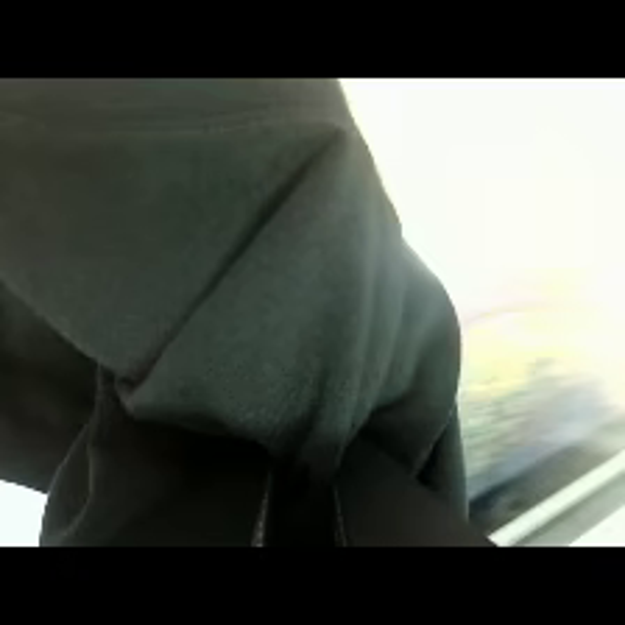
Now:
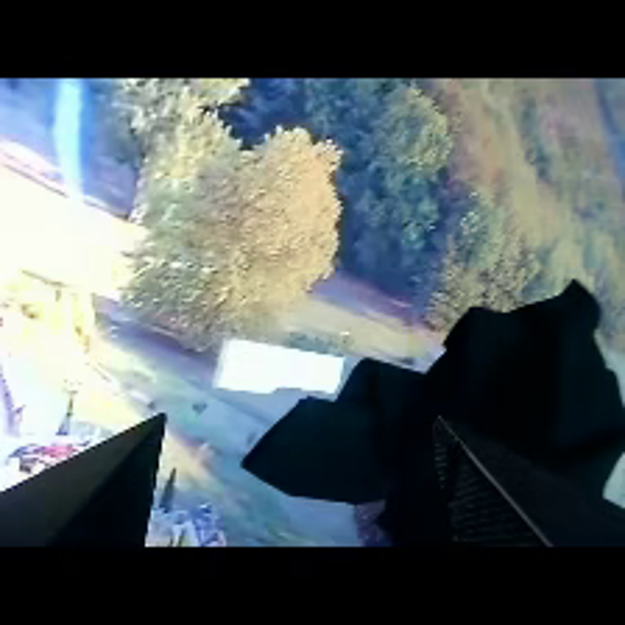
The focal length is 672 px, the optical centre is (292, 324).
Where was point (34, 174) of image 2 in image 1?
out of view
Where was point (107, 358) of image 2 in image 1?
out of view
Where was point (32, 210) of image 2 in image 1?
out of view
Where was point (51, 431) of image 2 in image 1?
out of view
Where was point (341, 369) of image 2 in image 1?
out of view
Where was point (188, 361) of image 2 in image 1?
out of view
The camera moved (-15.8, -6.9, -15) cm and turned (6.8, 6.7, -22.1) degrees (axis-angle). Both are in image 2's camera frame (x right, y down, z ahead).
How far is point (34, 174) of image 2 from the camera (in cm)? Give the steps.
Match in image 1: out of view, so can't triangulate
Depth by eye ≈ 24.5 cm
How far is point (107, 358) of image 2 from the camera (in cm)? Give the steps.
Match in image 1: out of view, so can't triangulate
Depth by eye ≈ 27.5 cm
